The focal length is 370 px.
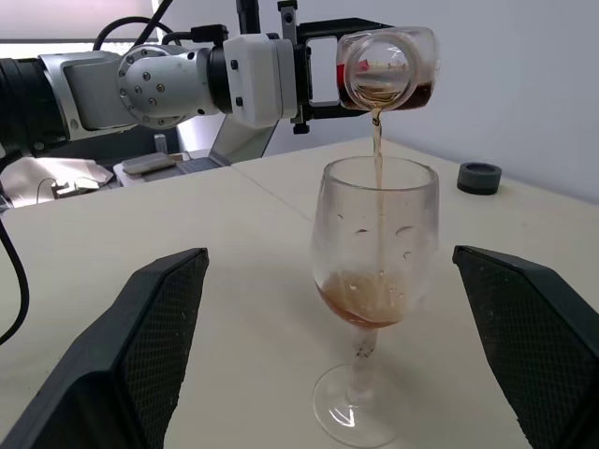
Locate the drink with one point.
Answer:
(376, 153)

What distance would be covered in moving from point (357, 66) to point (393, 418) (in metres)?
0.227

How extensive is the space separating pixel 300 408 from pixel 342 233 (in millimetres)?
149

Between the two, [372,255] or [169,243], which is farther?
[169,243]

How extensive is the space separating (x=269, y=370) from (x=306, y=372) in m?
0.029

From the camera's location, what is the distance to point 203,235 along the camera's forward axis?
0.491 m

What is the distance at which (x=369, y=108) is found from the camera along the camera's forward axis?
0.205 m

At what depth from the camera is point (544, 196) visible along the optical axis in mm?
581

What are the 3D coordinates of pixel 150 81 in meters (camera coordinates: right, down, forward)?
(-0.101, -0.099, 0.252)

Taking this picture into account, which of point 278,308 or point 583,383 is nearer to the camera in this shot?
point 583,383

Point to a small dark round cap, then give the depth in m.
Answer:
[480, 175], 0.573 m

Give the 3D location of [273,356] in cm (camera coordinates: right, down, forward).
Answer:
(-1.9, 10.7, 30.3)

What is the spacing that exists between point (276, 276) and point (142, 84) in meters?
0.229

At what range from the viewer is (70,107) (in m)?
0.248

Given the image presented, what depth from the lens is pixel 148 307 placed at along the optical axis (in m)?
0.067

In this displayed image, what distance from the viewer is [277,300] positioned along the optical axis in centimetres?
36.7

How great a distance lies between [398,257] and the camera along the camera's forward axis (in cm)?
18.1

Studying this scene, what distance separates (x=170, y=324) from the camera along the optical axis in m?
0.076

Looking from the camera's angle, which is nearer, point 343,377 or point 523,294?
point 523,294
